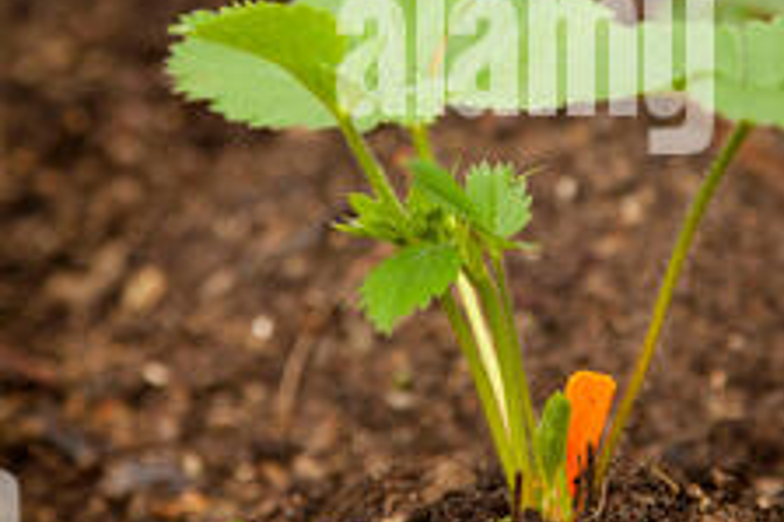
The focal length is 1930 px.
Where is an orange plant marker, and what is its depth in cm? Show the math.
Location: (586, 418)
Edges: (572, 495), (596, 373)
Apparent size = sqrt((596 - 572)**2 + (495 - 373)**2) = 124 px
Actual size ~ 2.6 cm
Depth = focal length * actual size / apparent size = 1930 * 2.6 / 124 = 40.5 cm
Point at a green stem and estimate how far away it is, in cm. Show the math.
Location: (670, 292)
Edges: (596, 485), (740, 124)
Apparent size = sqrt((740 - 596)**2 + (485 - 124)**2) = 389 px
Actual size ~ 7.8 cm
Depth = focal length * actual size / apparent size = 1930 * 7.8 / 389 = 38.7 cm
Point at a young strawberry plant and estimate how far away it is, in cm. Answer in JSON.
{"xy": [484, 208], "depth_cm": 38.3}
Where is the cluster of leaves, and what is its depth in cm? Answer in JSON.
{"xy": [530, 68], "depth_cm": 38.1}
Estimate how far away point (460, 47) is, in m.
0.397
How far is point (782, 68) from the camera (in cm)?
37.6
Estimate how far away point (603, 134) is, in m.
0.580
